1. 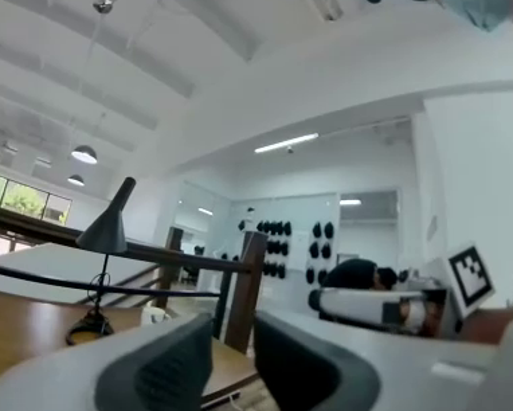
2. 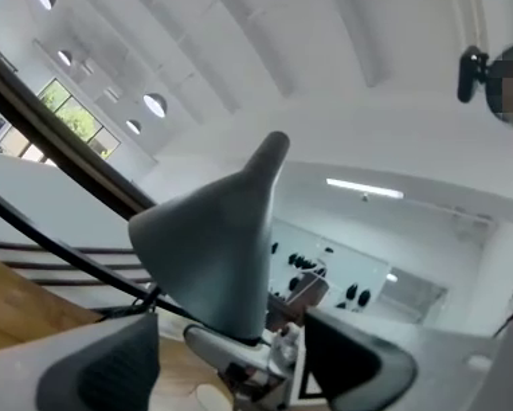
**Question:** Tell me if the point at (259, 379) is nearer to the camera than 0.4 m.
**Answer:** Yes.

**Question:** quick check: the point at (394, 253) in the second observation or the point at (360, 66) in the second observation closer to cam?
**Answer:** The point at (360, 66) in the second observation, I think.

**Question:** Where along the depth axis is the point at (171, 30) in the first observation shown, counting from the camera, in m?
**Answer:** It's about 2.5 m away.

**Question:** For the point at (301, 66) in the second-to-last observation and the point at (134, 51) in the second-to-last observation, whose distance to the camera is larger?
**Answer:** Looks like the point at (134, 51) in the second-to-last observation.

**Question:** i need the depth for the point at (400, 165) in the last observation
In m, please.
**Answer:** That's 1.5 m.

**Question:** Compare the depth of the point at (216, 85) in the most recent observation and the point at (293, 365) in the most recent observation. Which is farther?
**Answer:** I'd go with the point at (216, 85) in the most recent observation.

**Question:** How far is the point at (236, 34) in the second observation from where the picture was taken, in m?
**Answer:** I'd say 3.1 m.

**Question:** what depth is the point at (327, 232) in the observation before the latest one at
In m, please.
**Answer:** I'd estimate 3.9 m.

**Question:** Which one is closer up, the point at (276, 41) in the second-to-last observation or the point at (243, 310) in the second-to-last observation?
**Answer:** Closer: the point at (243, 310) in the second-to-last observation

